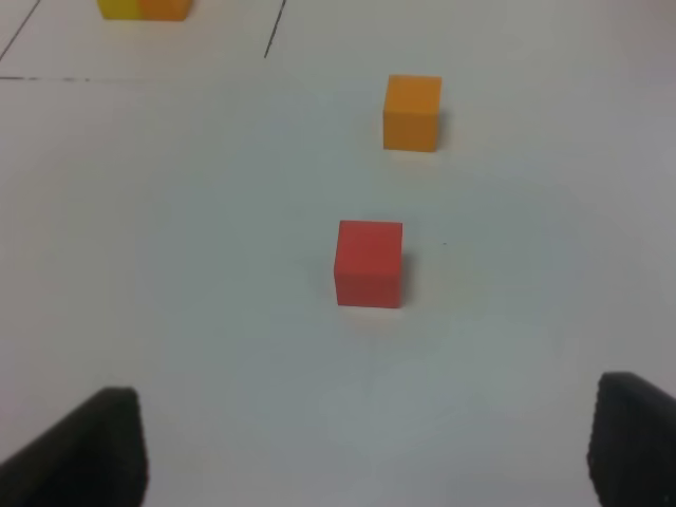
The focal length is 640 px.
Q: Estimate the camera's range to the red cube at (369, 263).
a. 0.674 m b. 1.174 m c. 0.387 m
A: c
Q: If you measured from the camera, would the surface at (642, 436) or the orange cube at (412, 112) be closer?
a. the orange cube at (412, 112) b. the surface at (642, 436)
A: b
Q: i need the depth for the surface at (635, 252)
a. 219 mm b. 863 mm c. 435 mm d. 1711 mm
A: c
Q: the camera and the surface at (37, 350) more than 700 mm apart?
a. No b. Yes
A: a
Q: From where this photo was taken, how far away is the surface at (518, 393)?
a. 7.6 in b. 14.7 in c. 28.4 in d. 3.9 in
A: b
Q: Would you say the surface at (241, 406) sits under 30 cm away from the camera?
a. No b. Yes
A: a
